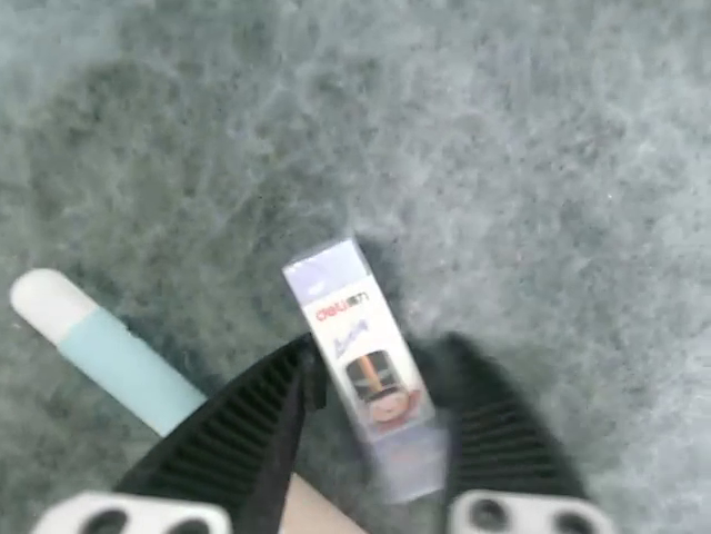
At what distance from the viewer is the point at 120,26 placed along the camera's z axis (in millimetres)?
109

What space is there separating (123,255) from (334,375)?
0.179ft

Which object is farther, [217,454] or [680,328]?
[680,328]

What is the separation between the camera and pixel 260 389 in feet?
0.35

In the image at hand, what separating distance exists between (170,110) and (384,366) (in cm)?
7.6

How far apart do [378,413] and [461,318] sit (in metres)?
0.03

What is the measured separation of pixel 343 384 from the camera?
119 mm

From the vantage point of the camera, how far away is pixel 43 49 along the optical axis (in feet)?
0.35

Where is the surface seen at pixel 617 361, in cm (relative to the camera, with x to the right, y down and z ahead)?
(6.5, 2.4, 13.1)

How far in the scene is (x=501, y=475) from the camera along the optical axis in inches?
3.36

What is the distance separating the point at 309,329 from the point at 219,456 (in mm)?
38

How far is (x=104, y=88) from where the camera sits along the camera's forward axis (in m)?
0.11

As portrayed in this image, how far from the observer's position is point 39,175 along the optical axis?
11.0 cm

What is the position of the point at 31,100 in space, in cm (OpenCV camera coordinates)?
(-7.2, -3.6, 10.8)

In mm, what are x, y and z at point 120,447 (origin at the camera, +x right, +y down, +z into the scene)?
(-56, 41, 116)

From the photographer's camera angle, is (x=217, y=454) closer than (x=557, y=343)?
Yes

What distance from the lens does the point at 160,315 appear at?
114 mm

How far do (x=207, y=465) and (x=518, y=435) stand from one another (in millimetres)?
57

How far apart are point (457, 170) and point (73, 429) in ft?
0.35

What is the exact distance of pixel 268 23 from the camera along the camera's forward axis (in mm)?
112
